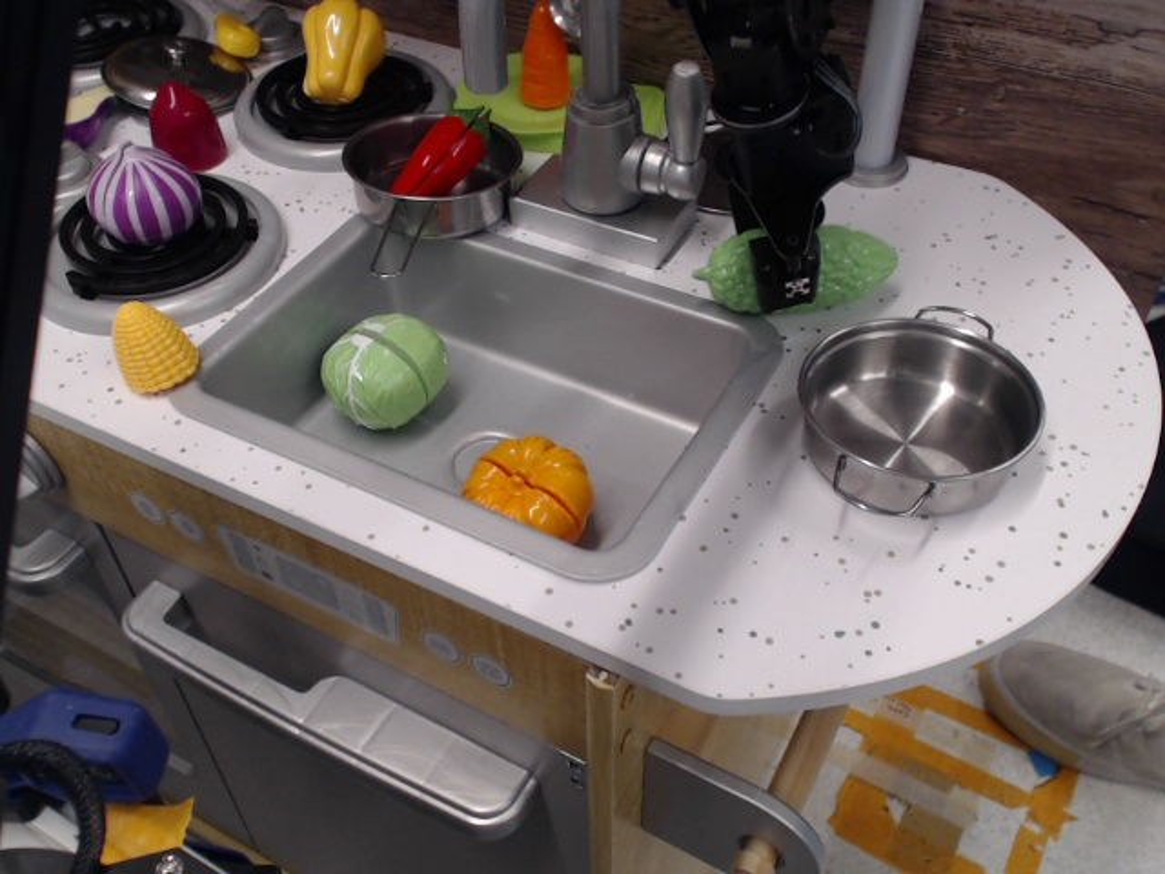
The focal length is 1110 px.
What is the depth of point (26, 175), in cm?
16.0
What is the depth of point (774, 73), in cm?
42.8
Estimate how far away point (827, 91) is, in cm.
44.6
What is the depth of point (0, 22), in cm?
14.8
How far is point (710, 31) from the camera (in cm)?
42.6
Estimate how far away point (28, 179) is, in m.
0.160
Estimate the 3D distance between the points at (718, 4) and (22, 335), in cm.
34.1
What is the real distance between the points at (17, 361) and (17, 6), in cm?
5.2
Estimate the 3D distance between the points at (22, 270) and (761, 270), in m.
0.366
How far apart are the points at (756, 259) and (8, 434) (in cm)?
36.1
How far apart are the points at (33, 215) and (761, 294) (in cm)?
38.3
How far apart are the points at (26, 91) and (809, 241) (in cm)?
37.3
